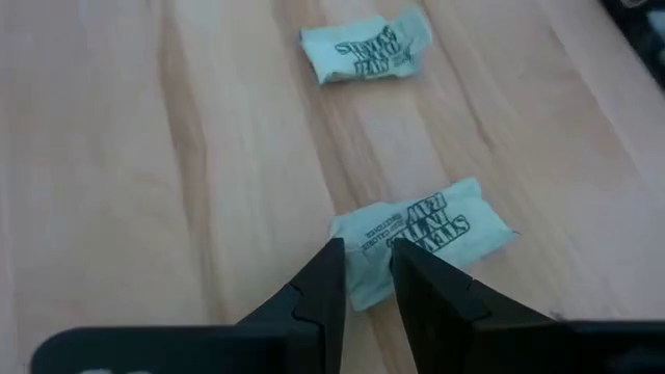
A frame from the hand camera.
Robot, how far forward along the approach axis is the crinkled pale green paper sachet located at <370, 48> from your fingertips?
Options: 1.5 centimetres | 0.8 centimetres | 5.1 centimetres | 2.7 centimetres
5.1 centimetres
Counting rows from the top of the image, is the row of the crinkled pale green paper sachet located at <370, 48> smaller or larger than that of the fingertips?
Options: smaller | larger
smaller
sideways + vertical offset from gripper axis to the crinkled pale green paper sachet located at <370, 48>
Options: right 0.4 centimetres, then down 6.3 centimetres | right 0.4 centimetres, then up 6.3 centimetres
right 0.4 centimetres, then up 6.3 centimetres
